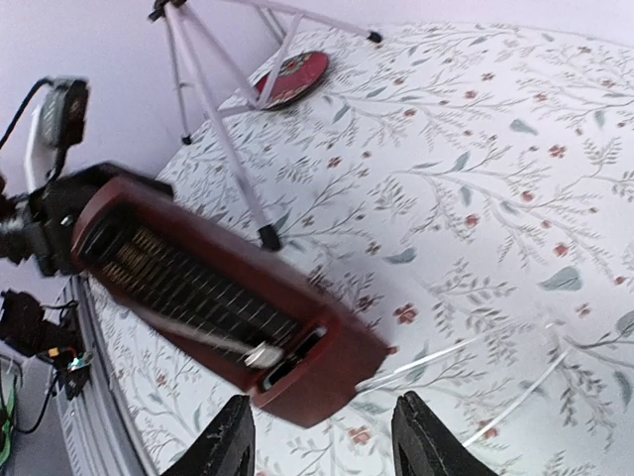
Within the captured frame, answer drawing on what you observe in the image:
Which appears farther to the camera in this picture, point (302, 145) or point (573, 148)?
point (302, 145)

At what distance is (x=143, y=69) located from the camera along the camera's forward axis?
22.10 inches

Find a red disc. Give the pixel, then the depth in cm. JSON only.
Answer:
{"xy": [292, 77], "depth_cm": 53.5}

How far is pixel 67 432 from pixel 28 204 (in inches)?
15.88

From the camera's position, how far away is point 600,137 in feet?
0.741

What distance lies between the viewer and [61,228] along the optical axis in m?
0.190

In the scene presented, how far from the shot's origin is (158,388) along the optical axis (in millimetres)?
319

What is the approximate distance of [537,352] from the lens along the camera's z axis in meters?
0.181

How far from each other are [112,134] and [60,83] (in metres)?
0.469

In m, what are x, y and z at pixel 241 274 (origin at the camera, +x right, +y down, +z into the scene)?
(-0.038, 0.019, 0.162)

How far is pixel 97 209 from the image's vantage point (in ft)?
0.389

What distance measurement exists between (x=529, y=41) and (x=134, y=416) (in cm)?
67.5

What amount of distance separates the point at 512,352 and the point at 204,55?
74.9 cm

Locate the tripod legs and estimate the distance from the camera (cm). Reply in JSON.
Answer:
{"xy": [213, 109], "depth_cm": 31.4}

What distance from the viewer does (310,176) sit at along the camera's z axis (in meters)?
0.381

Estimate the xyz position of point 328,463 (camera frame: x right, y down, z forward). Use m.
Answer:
(0.007, 0.164, 0.206)

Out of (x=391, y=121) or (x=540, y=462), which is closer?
(x=540, y=462)

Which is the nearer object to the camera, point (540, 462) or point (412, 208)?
point (540, 462)

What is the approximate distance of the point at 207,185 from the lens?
485mm
